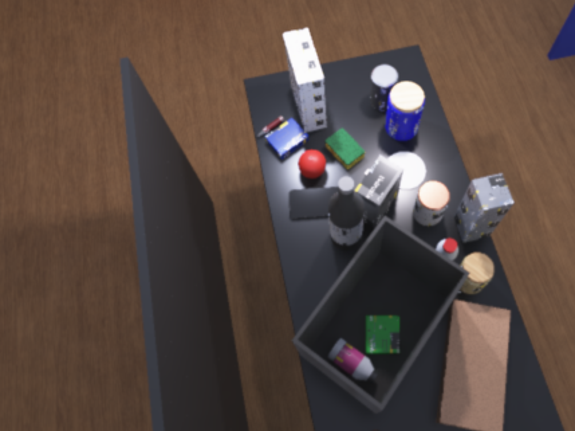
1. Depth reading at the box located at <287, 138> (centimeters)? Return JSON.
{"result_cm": 138}
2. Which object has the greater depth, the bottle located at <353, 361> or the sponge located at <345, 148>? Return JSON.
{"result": "sponge"}
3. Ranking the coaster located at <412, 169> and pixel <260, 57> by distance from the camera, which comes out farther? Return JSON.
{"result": "pixel <260, 57>"}
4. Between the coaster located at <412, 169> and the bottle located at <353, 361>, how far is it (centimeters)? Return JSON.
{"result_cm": 49}
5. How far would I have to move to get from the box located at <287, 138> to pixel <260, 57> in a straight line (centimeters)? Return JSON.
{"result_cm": 120}
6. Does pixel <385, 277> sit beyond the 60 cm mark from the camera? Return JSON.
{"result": true}
